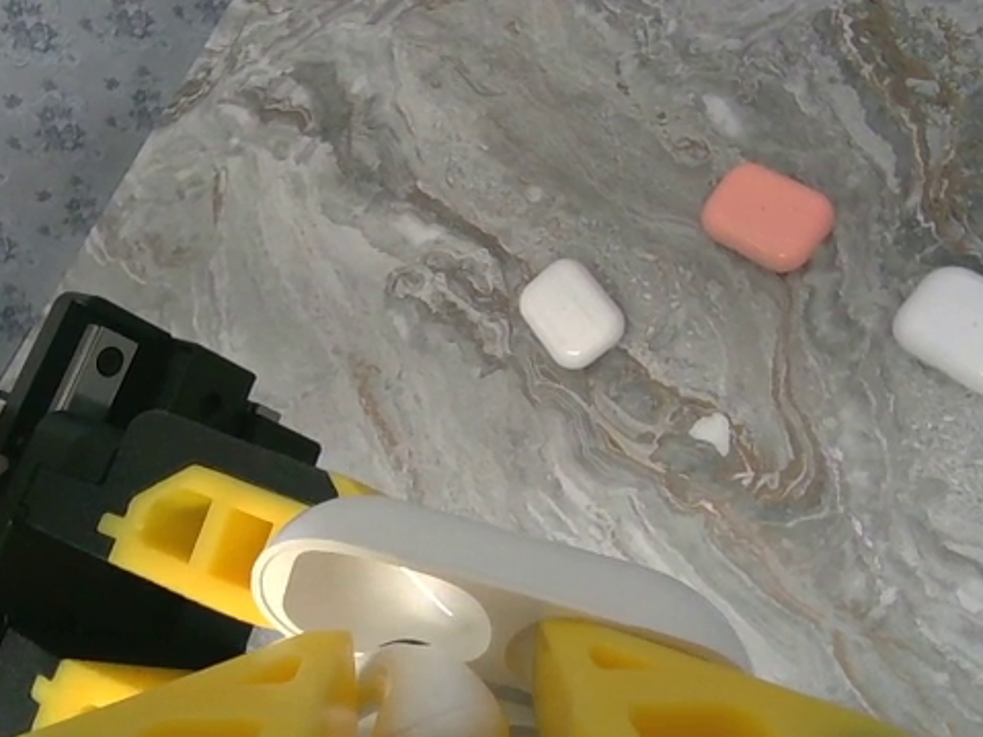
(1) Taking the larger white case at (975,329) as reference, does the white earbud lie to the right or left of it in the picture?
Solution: left
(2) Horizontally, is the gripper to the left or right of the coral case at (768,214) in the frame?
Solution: left
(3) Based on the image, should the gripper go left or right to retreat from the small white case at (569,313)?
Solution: left
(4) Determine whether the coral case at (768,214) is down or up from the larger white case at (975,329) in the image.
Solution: up
